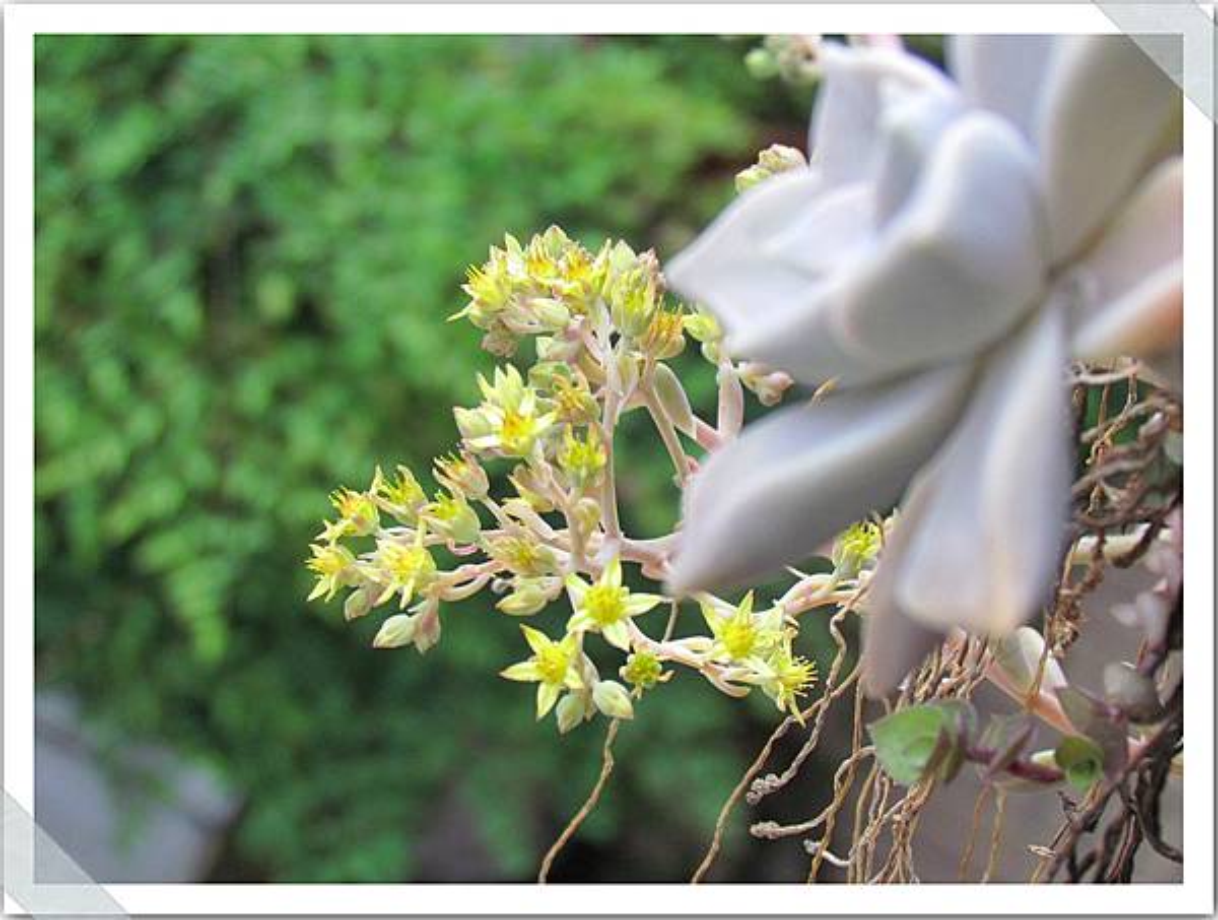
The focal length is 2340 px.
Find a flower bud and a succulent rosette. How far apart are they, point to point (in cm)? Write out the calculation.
Flower bud: at (770, 165), depth ≈ 36.3 cm
Succulent rosette: at (936, 321), depth ≈ 25.9 cm
Difference across the image ≈ 3.2 cm
Depth difference = 36.3 - 25.9 = 10.4 cm
Straight-line distance = √(difference across the image² + depth difference²) = √(3.2² + 10.4²) = 10.9 cm
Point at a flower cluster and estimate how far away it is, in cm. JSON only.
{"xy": [565, 492], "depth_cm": 34.9}
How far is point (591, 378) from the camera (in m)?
0.355
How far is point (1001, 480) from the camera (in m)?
0.253
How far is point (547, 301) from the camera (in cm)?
34.7
